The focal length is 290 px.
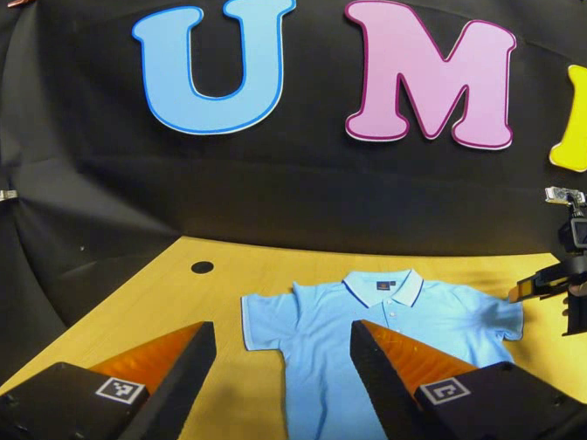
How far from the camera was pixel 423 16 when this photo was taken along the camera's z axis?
329 millimetres

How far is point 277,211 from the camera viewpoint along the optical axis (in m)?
0.606

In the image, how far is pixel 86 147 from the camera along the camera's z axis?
55.0cm

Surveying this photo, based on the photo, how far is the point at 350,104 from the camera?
0.445m

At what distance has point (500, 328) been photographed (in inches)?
14.64

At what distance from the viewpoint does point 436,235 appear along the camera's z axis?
1.906ft

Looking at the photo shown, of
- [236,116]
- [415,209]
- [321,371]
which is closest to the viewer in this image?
[321,371]

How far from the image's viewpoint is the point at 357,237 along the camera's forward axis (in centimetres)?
61.9

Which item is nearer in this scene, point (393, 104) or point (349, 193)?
point (393, 104)

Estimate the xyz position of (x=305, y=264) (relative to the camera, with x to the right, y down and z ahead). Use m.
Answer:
(0.026, 0.114, 0.612)

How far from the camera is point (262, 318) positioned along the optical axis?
1.496 feet

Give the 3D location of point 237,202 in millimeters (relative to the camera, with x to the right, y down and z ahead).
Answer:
(-124, -42, 606)

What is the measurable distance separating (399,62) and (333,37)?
0.412ft

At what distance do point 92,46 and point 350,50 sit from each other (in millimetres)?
588

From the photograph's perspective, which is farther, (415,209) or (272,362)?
(415,209)

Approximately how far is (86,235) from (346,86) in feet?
2.424

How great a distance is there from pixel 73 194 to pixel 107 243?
0.179m

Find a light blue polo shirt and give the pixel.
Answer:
(338,352)
